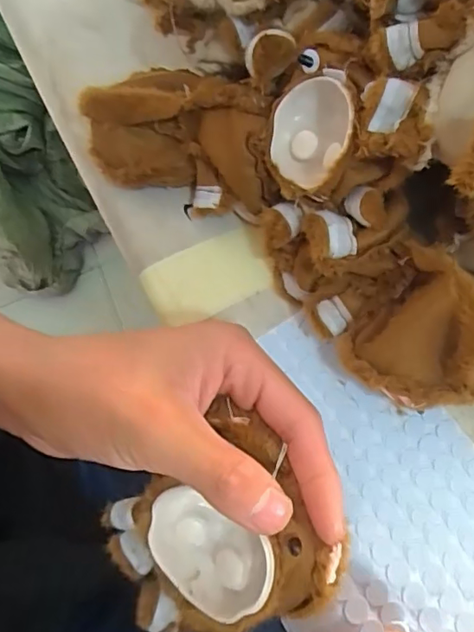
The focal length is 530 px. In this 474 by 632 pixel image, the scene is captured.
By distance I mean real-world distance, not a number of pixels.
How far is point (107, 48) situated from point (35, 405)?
0.282 meters

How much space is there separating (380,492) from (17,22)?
1.328 ft

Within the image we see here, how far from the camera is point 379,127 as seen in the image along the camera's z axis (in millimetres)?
228

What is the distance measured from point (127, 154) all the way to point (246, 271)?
10.3 centimetres

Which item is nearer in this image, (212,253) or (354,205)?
(354,205)

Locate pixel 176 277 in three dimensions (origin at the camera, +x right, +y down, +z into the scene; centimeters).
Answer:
(-3.5, -2.5, 33.0)

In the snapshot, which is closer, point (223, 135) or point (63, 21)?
point (223, 135)

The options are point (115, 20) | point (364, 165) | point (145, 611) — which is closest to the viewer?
point (364, 165)

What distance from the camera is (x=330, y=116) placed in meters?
0.264

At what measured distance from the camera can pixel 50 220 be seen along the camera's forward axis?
1103 millimetres

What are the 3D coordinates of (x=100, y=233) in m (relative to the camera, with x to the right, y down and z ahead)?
(-0.266, -0.173, 1.105)

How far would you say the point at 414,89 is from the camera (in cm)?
21.6

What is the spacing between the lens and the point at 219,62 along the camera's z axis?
0.322 m

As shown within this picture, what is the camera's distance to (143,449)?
20.6 cm

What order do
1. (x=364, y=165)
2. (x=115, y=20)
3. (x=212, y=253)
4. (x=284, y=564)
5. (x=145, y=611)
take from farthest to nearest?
(x=115, y=20) → (x=212, y=253) → (x=145, y=611) → (x=364, y=165) → (x=284, y=564)

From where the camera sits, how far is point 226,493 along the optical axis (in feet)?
0.667

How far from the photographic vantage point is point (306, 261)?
285 millimetres

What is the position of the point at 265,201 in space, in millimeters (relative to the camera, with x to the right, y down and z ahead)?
(18, -68, 303)

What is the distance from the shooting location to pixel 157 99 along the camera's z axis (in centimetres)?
31.1

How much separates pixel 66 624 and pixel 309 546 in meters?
0.223

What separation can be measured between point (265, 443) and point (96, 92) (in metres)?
0.232

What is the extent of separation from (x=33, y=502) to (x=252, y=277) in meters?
0.219
